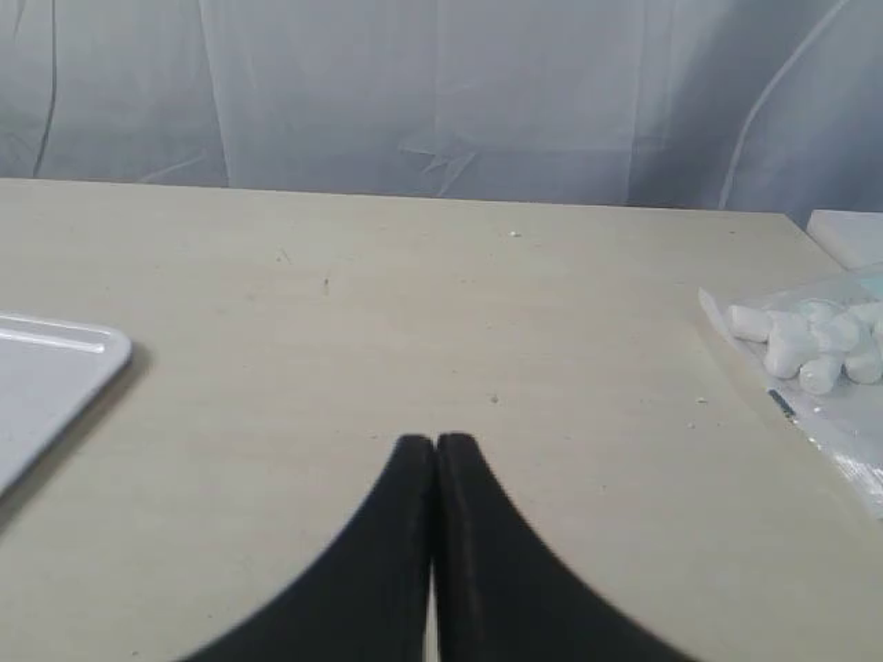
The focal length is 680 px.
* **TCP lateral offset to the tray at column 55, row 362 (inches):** 9.3 left
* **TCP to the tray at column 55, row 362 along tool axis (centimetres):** 29.0
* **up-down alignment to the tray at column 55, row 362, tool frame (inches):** 4.4 down
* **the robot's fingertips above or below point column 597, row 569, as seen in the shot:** above
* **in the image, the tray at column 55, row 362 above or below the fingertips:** above
